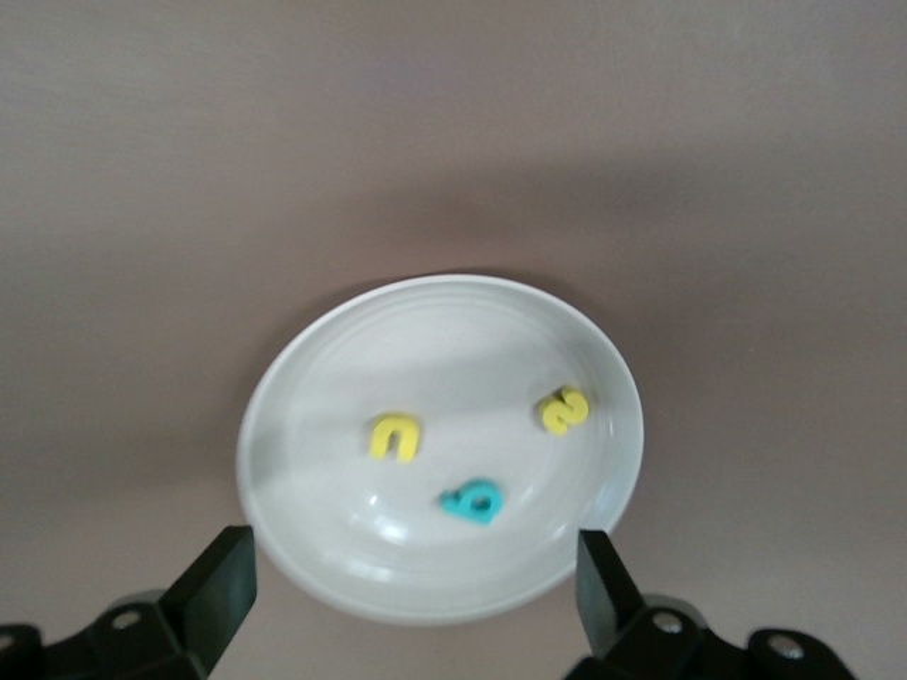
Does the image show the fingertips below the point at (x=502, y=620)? no
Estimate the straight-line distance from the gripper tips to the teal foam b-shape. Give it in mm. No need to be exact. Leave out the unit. 146
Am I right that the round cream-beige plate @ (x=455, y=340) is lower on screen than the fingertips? no
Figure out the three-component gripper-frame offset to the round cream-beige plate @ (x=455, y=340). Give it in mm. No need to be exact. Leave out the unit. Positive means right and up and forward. 11, 48, 112
